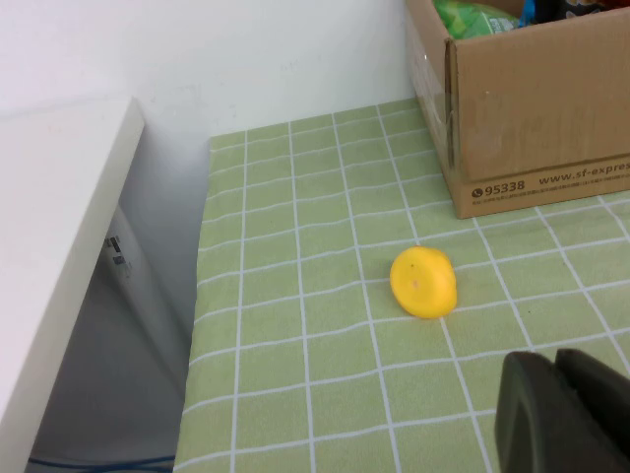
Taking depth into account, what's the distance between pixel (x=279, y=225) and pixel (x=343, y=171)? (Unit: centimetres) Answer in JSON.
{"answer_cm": 9.5}
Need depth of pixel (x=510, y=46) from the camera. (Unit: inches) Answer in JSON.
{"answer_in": 15.5}
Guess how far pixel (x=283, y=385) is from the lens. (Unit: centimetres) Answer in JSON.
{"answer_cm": 40.5}
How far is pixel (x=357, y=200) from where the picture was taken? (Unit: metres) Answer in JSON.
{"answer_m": 0.555}
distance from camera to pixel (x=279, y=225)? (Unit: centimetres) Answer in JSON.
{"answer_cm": 55.0}
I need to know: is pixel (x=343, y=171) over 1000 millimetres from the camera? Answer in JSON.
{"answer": false}
